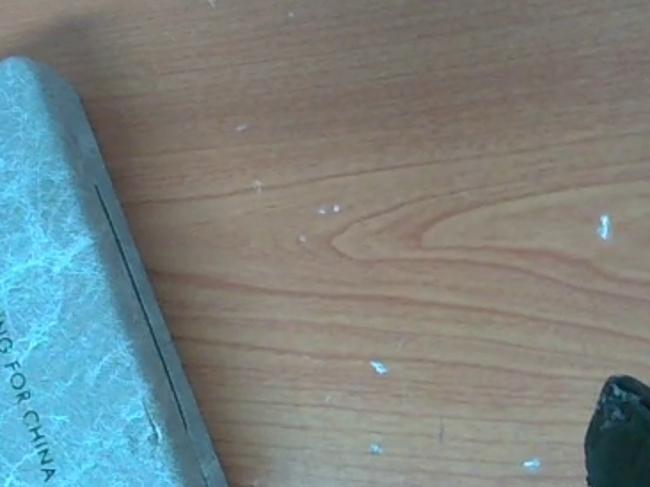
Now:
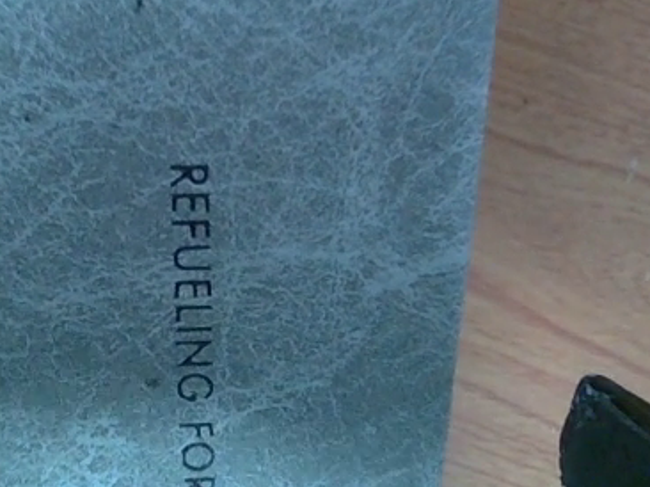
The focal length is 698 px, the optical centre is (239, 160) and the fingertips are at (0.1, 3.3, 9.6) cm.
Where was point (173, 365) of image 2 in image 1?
out of view
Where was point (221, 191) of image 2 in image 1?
out of view
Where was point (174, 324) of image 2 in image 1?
out of view
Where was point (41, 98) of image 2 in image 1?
out of view
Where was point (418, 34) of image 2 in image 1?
[30, 163]
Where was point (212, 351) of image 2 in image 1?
[6, 324]
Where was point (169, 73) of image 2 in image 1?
out of view
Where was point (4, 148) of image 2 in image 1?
out of view
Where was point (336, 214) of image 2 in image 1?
[29, 243]
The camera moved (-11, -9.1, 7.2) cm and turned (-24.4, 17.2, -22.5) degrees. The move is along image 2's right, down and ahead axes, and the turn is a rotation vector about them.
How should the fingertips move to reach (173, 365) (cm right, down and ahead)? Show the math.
In image 1: out of view, so can't triangulate
Estimated depth ≈ 8.6 cm
Right of the camera = (x - centre x) × depth / focal length = (173 - 239) × 8.6 / 698 = -0.8 cm
Down from the camera = (y - centre y) × depth / focal length = (365 - 160) × 8.6 / 698 = 2.5 cm
From the fingertips = (right, down, depth) - fingertips = (-0.8, 2.5, 8.6) - (0.1, 3.3, 9.6) = (-0.9, -0.8, -1.0) cm
If I closed now, would that point be between the fingertips? maybe
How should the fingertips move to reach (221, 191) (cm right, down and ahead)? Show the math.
In image 1: out of view, so can't triangulate
Estimated depth ≈ 8.0 cm
Right of the camera = (x - centre x) × depth / focal length = (221 - 239) × 8.0 / 698 = -0.2 cm
Down from the camera = (y - centre y) × depth / focal length = (191 - 160) × 8.0 / 698 = 0.4 cm
From the fingertips = (right, down, depth) - fingertips = (-0.2, 0.4, 8.0) - (0.1, 3.3, 9.6) = (-0.3, -2.9, -1.6) cm
If I closed now, would that point be between the fingertips? no
